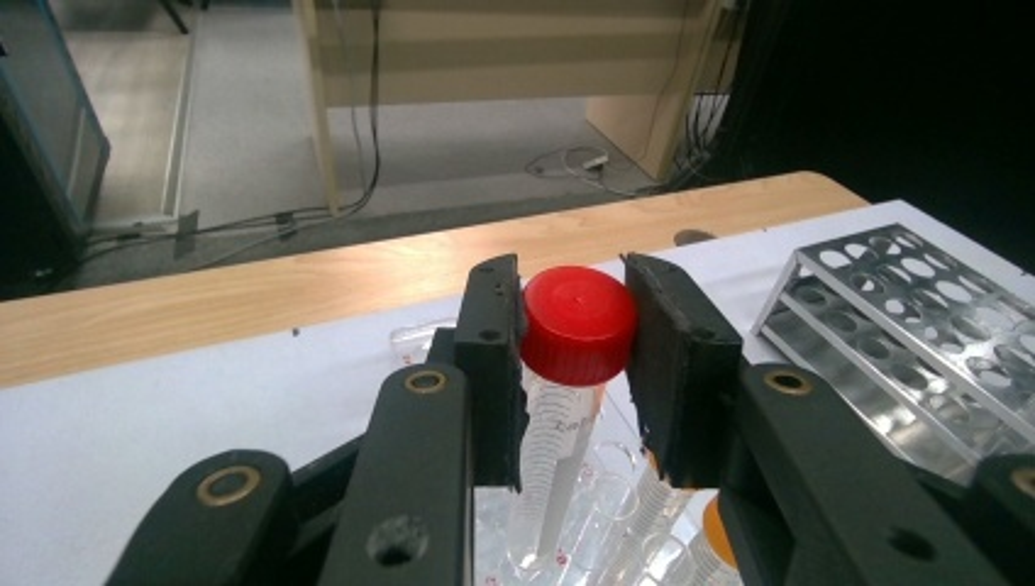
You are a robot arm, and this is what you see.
point-to-point distance the red cap @ (x=579, y=308)–the perforated metal rack @ (x=884, y=316) = 0.261 meters
closest to lens, the perforated metal rack or the red cap @ (x=579, y=308) = the red cap
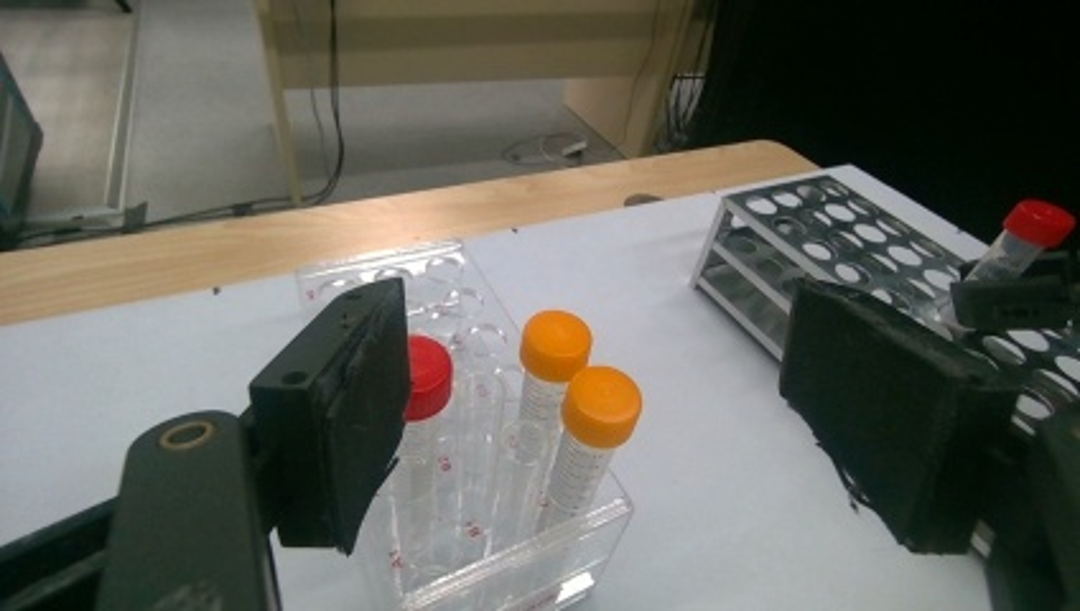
point-to-point distance the orange cap @ (x=602, y=403)–the perforated metal rack @ (x=801, y=227) = 0.237 meters
closest to lens, the red cap @ (x=1040, y=222) or the perforated metal rack @ (x=801, y=227) = the red cap
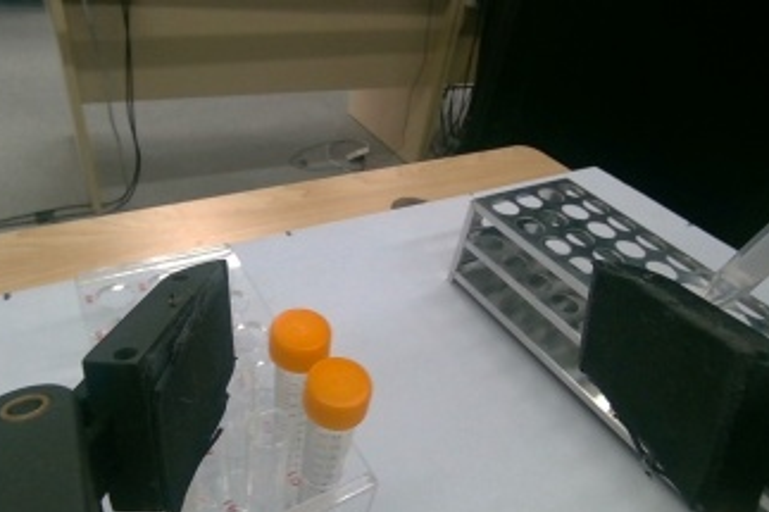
point-to-point distance the perforated metal rack @ (x=541, y=229)–the orange cap @ (x=339, y=384) = 0.234 meters
closest to lens, the perforated metal rack @ (x=541, y=229) or the orange cap @ (x=339, y=384) = the orange cap
